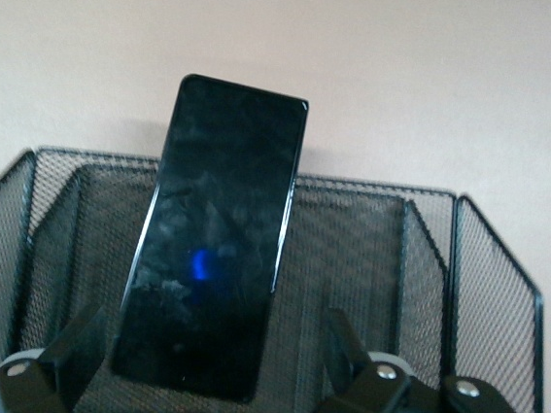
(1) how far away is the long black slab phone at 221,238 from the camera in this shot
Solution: Roughly 7 in.
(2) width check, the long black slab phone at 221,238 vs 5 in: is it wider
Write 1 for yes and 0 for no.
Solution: 0
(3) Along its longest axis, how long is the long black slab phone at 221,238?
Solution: Maybe 6 in.
